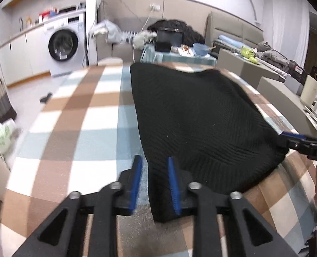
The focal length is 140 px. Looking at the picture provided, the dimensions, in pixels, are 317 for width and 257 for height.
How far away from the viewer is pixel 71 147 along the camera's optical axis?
0.631 feet

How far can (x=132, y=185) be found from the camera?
0.269 feet

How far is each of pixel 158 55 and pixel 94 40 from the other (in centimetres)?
106.0

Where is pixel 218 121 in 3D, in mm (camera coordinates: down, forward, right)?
(-15, 263, 122)

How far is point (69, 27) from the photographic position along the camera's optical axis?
51.33 inches

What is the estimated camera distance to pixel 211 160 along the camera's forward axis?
0.19 meters

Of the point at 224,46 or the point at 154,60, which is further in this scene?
the point at 224,46

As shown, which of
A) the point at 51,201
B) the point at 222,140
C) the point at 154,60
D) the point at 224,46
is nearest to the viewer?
the point at 51,201

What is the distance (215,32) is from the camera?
7.533ft

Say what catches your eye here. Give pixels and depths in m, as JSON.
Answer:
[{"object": "garment", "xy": [199, 126], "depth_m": 0.243}, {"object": "checked tablecloth", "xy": [74, 126], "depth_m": 0.227}, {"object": "washing machine", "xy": [64, 44], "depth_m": 1.470}]

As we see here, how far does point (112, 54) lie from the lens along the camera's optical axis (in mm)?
1646

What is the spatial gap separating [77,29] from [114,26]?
61.0 cm

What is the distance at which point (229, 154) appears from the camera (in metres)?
0.20

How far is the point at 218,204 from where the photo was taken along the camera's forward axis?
0.216 ft

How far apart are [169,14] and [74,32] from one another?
1855 millimetres

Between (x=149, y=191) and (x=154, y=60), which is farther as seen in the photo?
(x=154, y=60)

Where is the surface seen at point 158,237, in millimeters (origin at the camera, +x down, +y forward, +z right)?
(121, 117, 1)

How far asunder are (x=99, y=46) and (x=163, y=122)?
6.219ft
